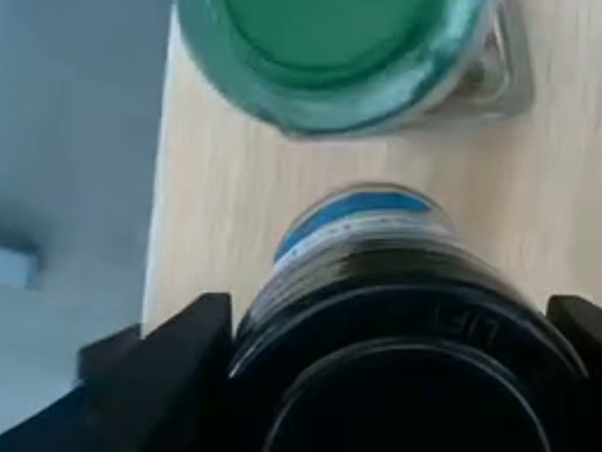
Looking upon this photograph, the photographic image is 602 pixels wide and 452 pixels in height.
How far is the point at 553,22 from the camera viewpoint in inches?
7.33

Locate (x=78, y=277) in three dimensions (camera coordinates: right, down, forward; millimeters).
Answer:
(-368, 85, 1268)

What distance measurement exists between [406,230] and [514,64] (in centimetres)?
9.5

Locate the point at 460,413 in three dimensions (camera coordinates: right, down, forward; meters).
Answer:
(0.016, 0.019, 0.077)

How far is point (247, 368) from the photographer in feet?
0.258

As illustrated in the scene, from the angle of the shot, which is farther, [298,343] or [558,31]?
[558,31]

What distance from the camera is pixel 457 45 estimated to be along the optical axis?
0.089 m

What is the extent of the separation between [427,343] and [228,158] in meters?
0.149

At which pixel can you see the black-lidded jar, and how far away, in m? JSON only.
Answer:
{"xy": [397, 448], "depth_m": 0.077}

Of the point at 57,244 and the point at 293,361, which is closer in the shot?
the point at 293,361

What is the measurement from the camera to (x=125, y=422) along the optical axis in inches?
2.66

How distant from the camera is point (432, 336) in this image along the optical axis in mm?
77

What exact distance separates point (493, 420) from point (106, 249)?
3.988 feet

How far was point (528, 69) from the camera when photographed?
18.9cm

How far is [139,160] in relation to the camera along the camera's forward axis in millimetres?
1207

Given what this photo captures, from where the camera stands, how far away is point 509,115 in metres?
0.190

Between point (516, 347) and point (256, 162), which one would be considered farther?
point (256, 162)
